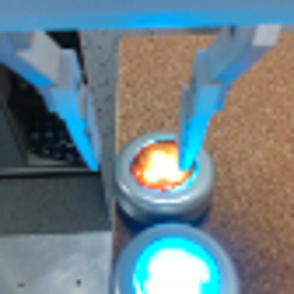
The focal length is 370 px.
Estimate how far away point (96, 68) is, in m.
1.12
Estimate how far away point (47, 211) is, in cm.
175.3
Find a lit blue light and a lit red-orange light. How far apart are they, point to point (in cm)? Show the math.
Lit blue light: at (176, 264), depth ≈ 19.4 cm
Lit red-orange light: at (162, 169), depth ≈ 23.1 cm
Difference in the image plane ≈ 4.8 cm
Depth difference = 23.1 − 19.4 = 3.7 cm
Total distance = √(difference in the image plane² + depth difference²) = √(4.8² + 3.7²) = 6.1 cm
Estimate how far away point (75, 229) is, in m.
1.69
